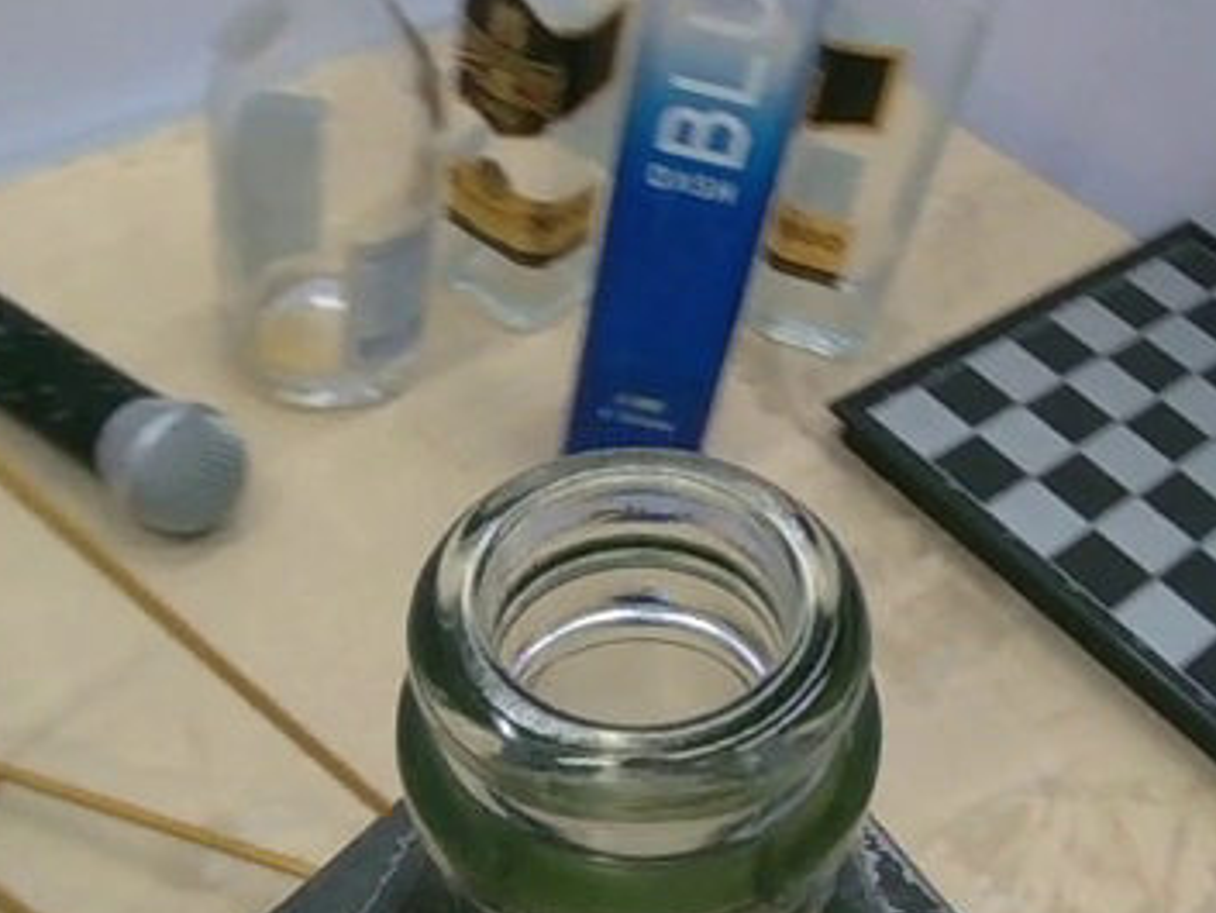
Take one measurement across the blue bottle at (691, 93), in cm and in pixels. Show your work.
True span ≈ 5.7 cm
Edges: (634, 82), (797, 114)
Apparent span = √((797 - 634)² + (114 - 82)²) = 166 px
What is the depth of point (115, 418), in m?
0.555
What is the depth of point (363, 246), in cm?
58.0
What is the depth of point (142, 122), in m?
0.748
